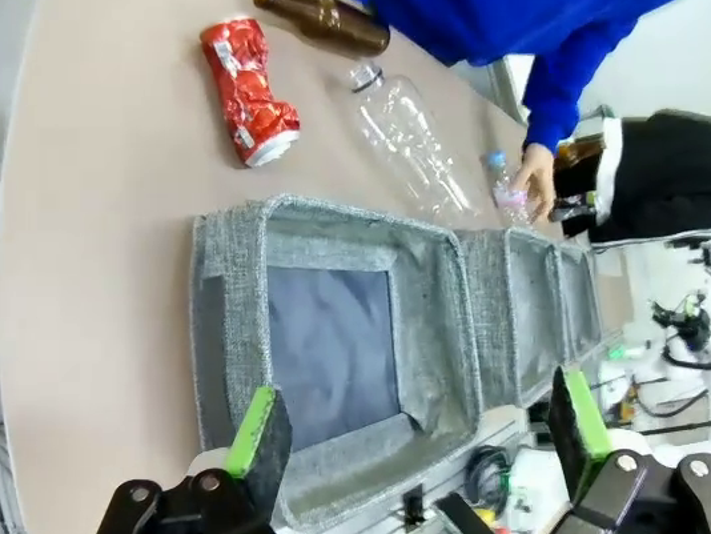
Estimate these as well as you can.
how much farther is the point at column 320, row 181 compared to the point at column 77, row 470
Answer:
Approximately 23.1 cm.
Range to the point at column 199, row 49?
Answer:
Approximately 38.4 cm.
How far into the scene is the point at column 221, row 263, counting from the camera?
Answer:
Approximately 31.1 cm.
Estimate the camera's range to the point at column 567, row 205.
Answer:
Approximately 106.8 cm.
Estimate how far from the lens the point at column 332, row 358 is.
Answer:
Approximately 44.4 cm.
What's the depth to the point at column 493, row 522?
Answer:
Approximately 79.6 cm.
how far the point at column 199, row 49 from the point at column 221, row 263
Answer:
Approximately 21.0 cm.
